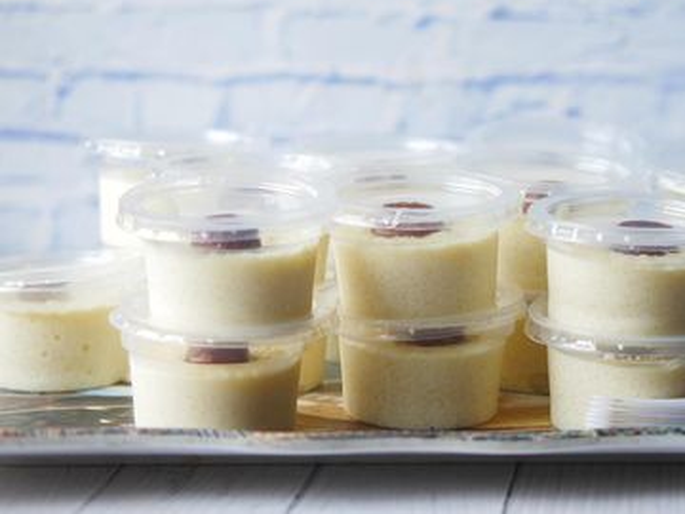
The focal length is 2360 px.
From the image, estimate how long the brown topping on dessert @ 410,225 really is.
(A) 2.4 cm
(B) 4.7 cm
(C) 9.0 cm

A

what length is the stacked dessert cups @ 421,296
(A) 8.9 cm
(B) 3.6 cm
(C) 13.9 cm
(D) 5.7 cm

A

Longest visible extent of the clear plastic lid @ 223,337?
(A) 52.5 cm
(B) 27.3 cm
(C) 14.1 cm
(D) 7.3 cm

D

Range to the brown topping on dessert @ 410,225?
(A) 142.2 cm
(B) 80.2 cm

B

